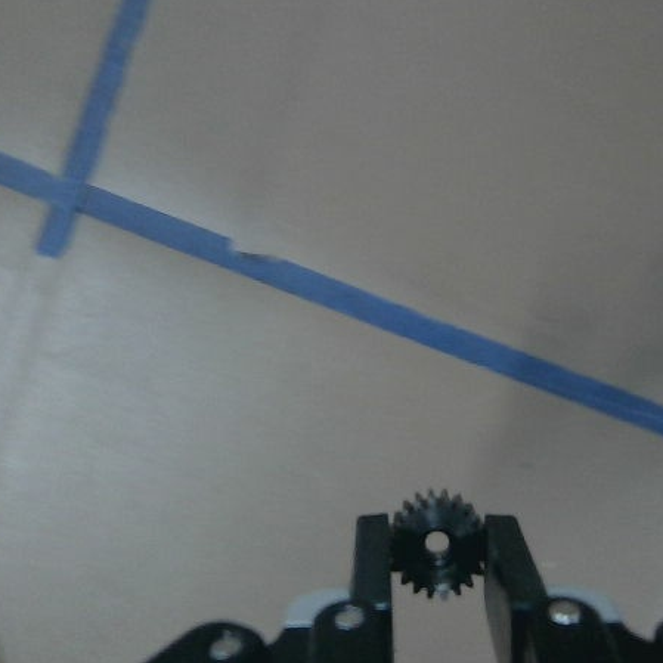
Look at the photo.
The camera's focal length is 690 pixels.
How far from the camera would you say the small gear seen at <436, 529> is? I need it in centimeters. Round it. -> 15 centimeters
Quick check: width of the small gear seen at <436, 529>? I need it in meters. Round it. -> 0.02 meters
